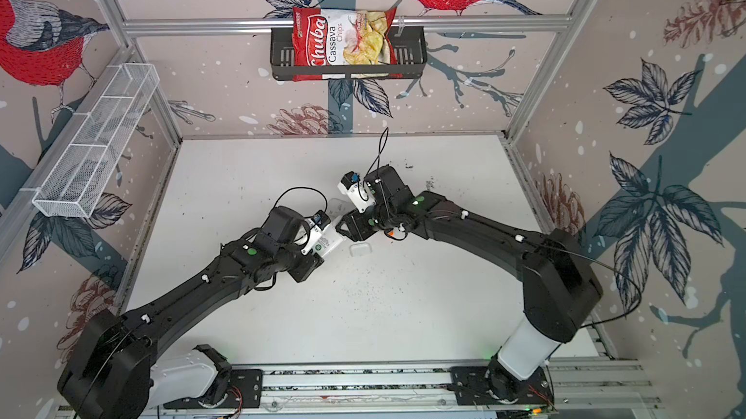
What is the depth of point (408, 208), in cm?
64.7
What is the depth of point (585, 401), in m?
0.73
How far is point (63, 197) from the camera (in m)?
0.69
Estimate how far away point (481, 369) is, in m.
0.76
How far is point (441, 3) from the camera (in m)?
0.95
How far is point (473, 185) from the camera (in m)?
1.10
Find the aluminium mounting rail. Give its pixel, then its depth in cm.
(608, 384), 75.3 cm
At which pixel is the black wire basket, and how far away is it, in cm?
(411, 51), 96.0 cm
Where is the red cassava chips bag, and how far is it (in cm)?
(323, 37), 88.5 cm
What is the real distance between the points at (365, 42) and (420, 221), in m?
0.49
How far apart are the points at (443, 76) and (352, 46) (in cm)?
37.4
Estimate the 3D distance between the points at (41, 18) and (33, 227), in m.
0.42
